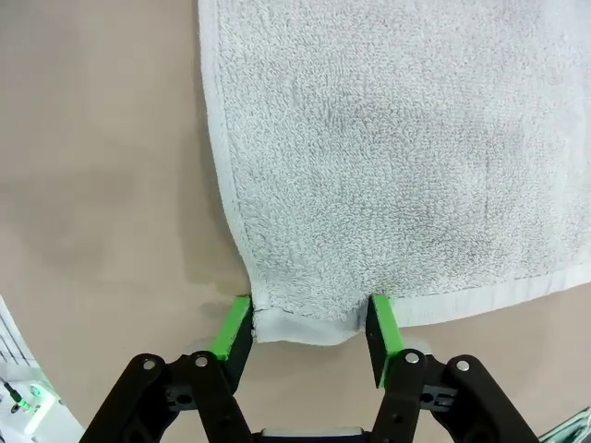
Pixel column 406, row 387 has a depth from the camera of 8.4 cm.
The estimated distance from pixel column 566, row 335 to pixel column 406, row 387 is 19.5 cm.
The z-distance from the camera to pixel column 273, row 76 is 11.3 cm.
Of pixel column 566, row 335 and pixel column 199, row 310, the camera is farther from pixel column 566, row 335.
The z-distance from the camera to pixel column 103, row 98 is 11.1 cm.
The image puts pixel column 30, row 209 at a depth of 12.6 cm.
